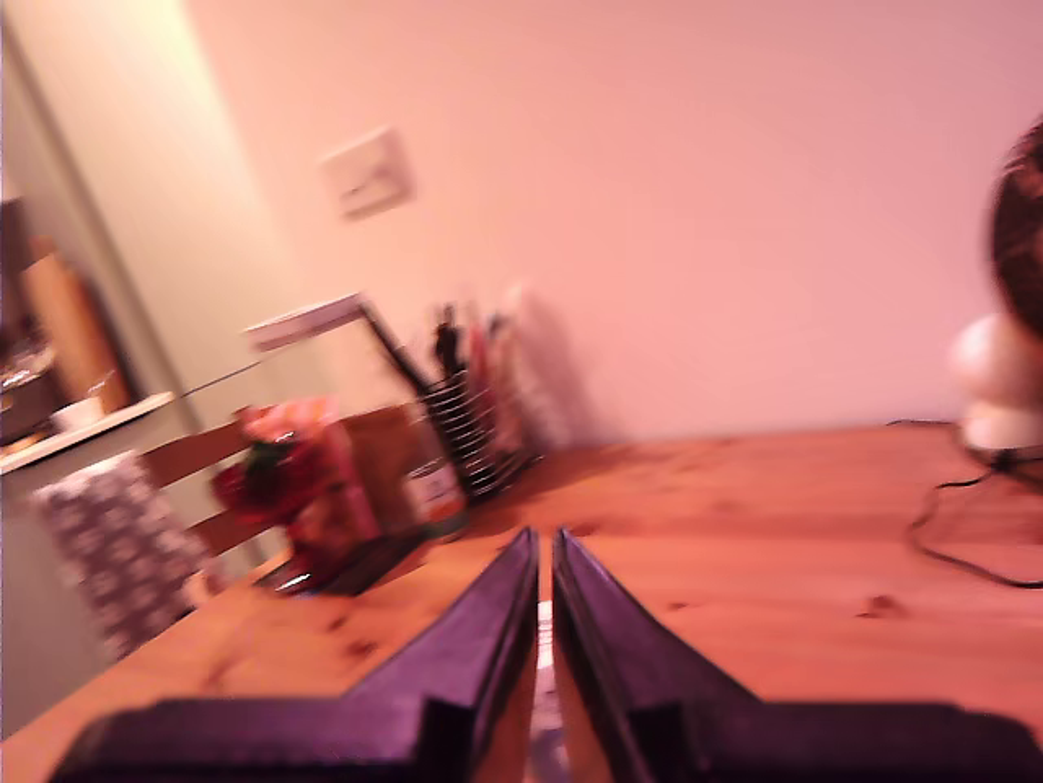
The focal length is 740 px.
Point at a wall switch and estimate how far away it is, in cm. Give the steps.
Location: (369, 173)
Opposite edges: (355, 142), (382, 211)
Size in pixels = sqrt((382 - 355)^2 + (211 - 142)^2) = 74 px
Real size: about 9.8 cm
Depth = focal length * real size / size in pixels = 740 * 9.8 / 74 = 98.0 cm
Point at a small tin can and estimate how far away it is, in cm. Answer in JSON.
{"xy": [434, 490], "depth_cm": 83.8}
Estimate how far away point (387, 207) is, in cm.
103.4
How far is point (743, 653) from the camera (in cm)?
50.9
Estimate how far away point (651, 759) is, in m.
0.065
